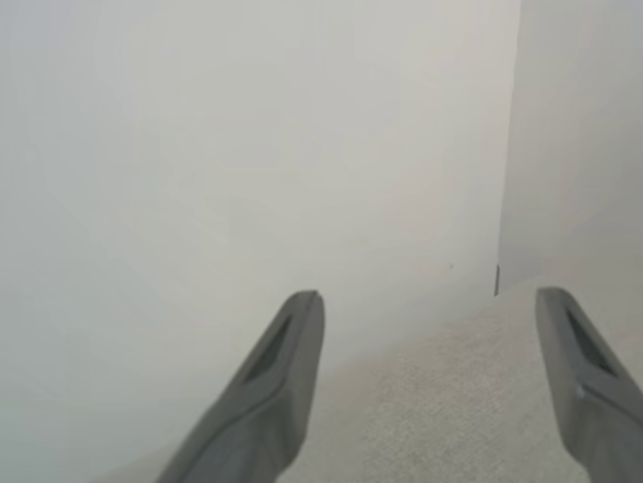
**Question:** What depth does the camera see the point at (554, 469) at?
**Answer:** 25.9 cm.

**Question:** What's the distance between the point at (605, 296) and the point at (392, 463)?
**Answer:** 26.6 cm.

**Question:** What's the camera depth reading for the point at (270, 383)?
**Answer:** 8.3 cm.

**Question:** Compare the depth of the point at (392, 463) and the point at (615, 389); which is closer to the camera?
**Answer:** The point at (615, 389).

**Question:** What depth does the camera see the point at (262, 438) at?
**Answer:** 7.8 cm.

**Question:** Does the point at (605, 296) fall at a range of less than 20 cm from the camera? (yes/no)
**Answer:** No.

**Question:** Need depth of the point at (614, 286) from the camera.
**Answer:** 45.4 cm.

